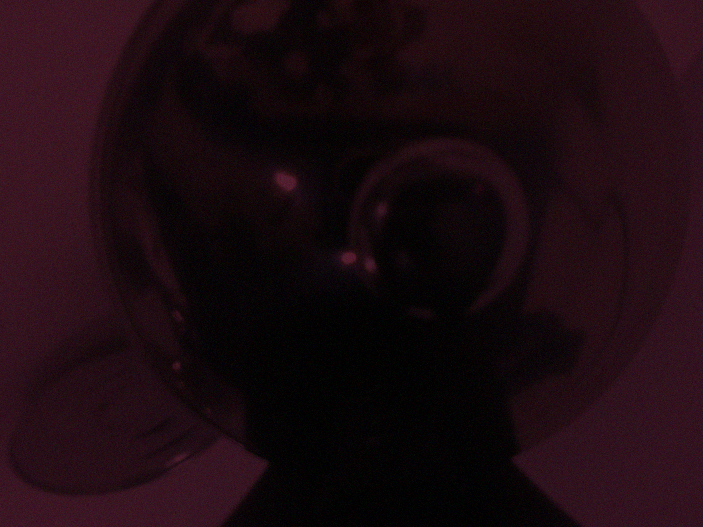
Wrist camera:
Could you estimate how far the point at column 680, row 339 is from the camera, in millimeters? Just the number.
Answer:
334
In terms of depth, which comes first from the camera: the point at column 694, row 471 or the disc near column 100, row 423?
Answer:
disc near column 100, row 423
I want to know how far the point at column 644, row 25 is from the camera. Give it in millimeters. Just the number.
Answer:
264
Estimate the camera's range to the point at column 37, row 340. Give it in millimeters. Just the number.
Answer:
235
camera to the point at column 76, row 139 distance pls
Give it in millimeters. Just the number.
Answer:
193
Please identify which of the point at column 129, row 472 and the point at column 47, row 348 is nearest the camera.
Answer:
point at column 47, row 348
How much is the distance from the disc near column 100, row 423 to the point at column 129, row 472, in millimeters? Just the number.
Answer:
36
